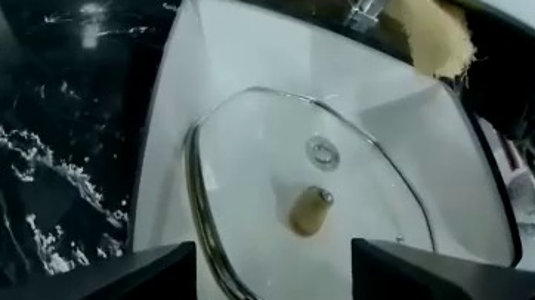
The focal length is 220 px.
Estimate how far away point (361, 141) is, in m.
0.38
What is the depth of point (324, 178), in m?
0.31
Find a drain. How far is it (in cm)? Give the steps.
Position in the image: (321, 151)
Edges: (309, 140), (336, 167)
Apparent size = √((336 − 309)² + (167 − 140)²) = 38 px
Actual size ≈ 5.9 cm
Distance from the camera = focal length × actual size / apparent size = 220 × 5.9 / 38 = 34.2 cm
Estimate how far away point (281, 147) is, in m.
0.30
